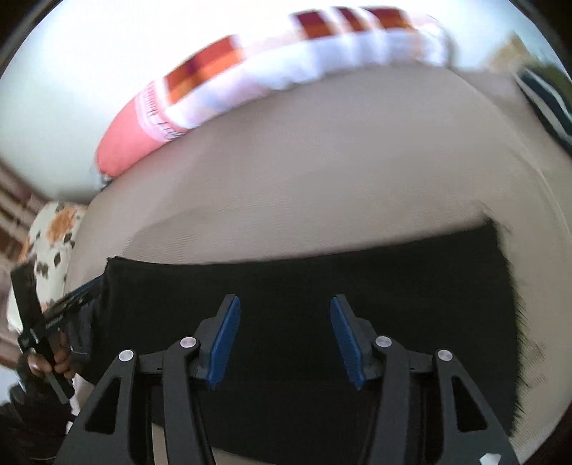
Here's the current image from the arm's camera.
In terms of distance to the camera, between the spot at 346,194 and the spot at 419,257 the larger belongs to the spot at 346,194.
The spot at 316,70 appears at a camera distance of 29 cm.
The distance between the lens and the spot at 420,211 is 17 cm.
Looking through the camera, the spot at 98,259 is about 38 cm away.
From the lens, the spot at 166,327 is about 21 cm away.
